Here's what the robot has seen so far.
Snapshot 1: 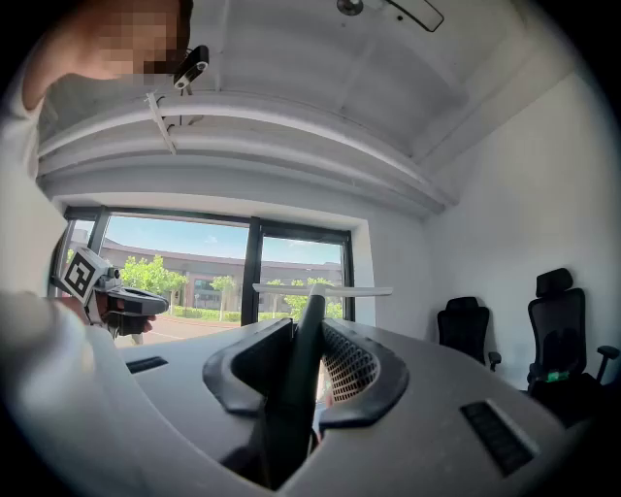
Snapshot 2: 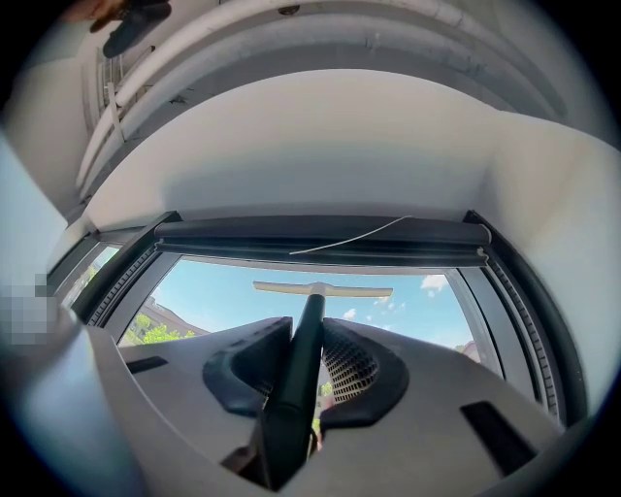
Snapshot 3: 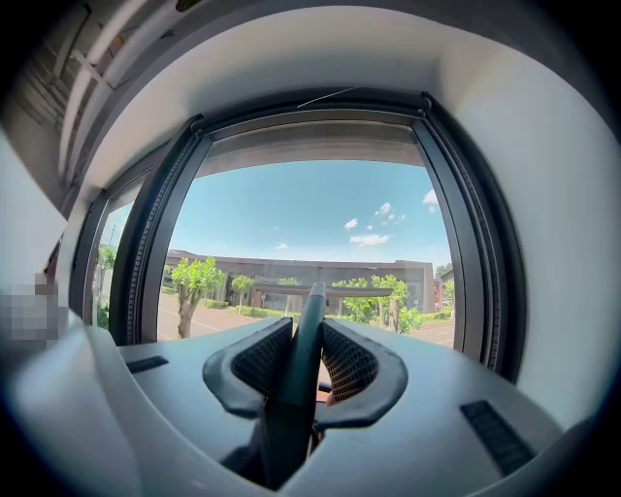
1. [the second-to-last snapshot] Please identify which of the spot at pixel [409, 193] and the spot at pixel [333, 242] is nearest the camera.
the spot at pixel [333, 242]
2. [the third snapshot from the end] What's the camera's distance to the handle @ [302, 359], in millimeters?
~81 mm
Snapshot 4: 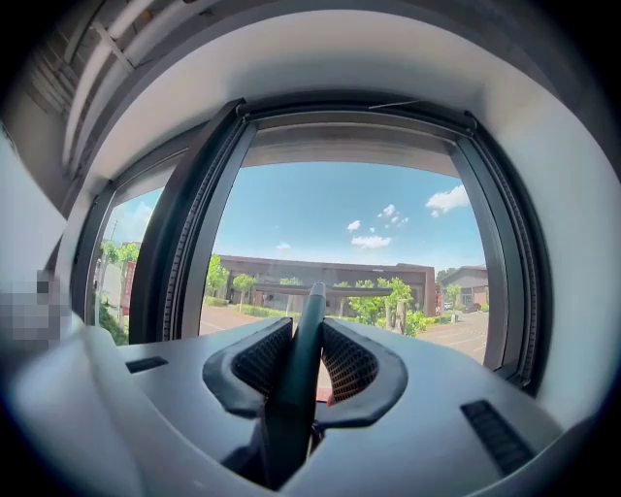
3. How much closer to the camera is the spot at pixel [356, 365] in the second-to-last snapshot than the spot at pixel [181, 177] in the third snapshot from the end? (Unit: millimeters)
255 mm
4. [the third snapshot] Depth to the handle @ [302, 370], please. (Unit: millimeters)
~71 mm
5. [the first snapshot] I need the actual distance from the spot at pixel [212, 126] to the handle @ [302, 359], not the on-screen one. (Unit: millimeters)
~1067 mm
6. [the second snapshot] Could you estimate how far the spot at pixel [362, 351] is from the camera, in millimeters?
~63 mm
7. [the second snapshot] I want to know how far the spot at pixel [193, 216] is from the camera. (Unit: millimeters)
~405 mm
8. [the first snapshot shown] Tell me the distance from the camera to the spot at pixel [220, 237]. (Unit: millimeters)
~1167 mm
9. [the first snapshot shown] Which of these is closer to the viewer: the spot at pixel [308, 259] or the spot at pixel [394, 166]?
the spot at pixel [394, 166]
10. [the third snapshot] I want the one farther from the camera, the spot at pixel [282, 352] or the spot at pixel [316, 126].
the spot at pixel [316, 126]
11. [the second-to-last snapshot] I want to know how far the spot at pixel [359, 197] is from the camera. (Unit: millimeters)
~357 mm
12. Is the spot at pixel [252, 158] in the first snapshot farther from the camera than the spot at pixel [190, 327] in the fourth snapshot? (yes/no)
yes
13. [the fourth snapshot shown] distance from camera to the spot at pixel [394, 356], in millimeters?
~52 mm
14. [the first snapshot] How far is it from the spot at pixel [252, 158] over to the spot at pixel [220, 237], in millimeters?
~707 mm
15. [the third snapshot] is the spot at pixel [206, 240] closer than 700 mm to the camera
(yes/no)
yes
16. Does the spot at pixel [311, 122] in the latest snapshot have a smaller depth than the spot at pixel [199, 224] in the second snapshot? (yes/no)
no
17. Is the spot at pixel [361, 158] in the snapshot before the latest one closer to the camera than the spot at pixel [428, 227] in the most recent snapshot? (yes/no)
no
